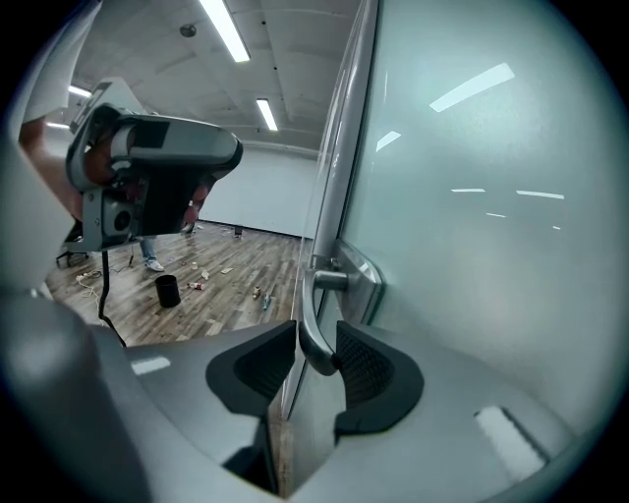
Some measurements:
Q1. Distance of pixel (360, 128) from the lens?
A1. 0.21 m.

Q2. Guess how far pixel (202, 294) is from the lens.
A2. 1.23 m.

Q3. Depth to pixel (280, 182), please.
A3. 3.57 m.

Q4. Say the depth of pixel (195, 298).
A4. 1.14 m.

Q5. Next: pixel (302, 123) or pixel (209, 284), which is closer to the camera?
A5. Pixel (209, 284).

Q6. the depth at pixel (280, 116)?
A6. 3.00 m.

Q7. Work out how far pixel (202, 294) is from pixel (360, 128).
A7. 1.72 m.

